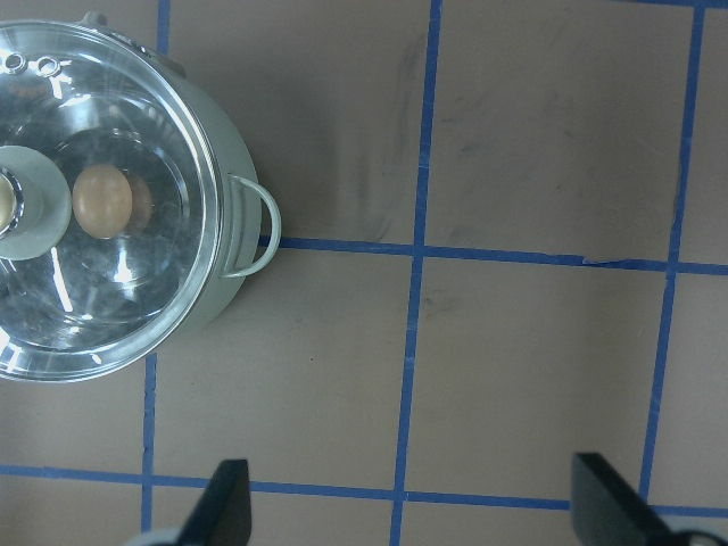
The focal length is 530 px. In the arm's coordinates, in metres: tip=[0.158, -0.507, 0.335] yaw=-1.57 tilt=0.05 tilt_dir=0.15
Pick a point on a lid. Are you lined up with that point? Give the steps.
Lid: at (109, 205)
Going straight down, the gripper lands at: (383, 320)
Error right in the picture ≈ -0.211 m
Error up in the picture ≈ 0.103 m
Picture right, in the arm's axes = (cos(yaw), sin(yaw)) = (cos(-1.57), sin(-1.57)) = (0.001, -1.000)
Picture up, in the arm's axes = (-sin(yaw), cos(yaw)) = (1.000, 0.001)
Move = error right × picture right + error up × picture up = -0.211 × (0.001, -1.000) + 0.103 × (1.000, 0.001) = (0.103, 0.211) m
Target = tip + move = (0.158, -0.507) + (0.103, 0.211) = (0.261, -0.296) m
Distance to move = √(0.103² + 0.211²) = 0.235 m
Lined up (within 0.02 m)? 0.235 ≥ 0.02, so no
